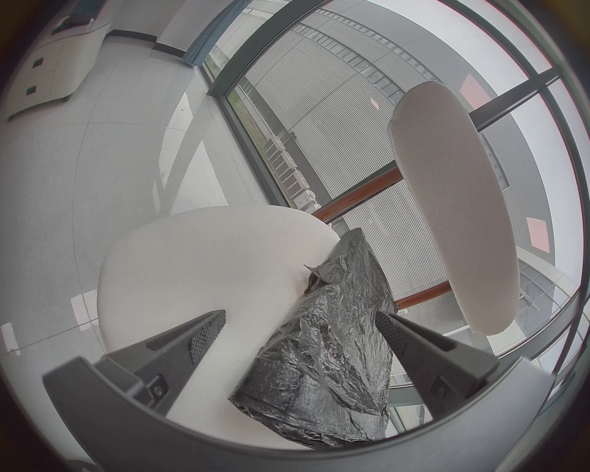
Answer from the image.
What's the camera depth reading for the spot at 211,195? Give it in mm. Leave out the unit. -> 610
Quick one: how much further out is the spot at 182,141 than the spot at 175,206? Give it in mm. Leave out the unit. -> 117
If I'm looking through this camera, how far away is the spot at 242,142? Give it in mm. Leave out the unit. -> 860
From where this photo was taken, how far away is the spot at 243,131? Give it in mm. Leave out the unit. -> 888
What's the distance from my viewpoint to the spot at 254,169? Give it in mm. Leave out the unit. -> 841
